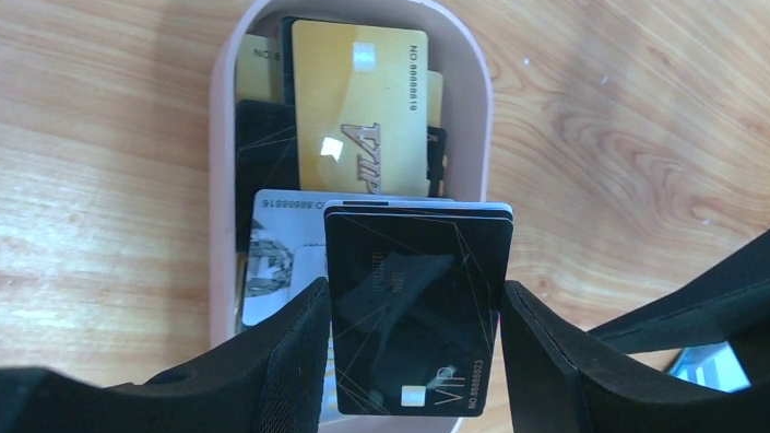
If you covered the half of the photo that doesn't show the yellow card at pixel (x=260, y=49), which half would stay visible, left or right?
left
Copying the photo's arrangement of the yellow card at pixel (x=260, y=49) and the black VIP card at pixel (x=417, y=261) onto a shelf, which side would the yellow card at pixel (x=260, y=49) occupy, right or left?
left
